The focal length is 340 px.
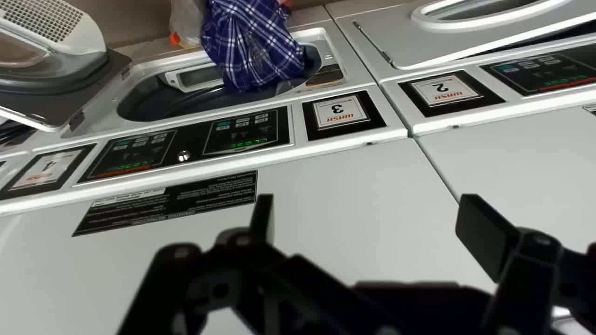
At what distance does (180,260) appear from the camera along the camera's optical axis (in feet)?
0.342

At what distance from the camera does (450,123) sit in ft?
1.548

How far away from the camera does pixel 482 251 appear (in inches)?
5.53

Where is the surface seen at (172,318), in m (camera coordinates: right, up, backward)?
(-0.031, -0.036, -0.083)

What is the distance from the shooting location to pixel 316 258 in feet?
1.094

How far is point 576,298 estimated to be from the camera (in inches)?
4.47

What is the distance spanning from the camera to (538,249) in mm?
113

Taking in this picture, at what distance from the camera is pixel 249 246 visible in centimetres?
11.4

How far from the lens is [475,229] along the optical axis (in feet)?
0.478

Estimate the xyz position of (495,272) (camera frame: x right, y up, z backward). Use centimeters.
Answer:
(7.5, -4.0, -13.1)

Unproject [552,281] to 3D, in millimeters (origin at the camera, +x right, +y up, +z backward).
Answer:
(67, -30, -90)

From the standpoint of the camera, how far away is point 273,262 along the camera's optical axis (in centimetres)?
10.0
